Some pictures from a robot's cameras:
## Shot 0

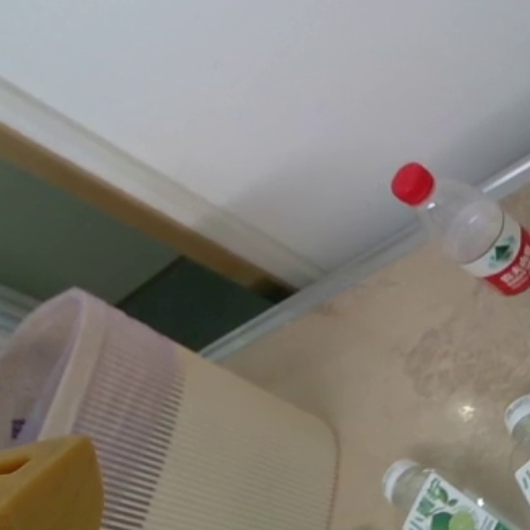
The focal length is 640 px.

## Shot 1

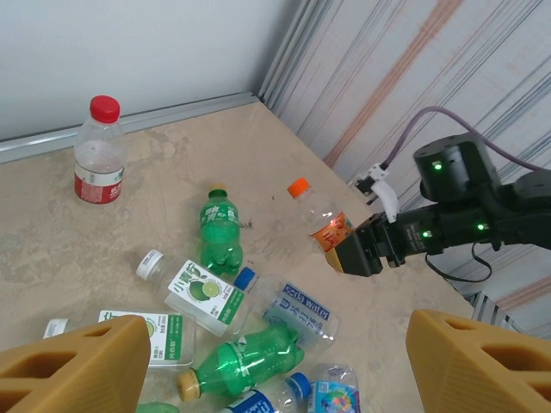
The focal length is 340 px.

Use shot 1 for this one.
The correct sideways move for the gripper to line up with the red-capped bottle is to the left.
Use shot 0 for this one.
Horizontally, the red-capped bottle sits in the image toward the right.
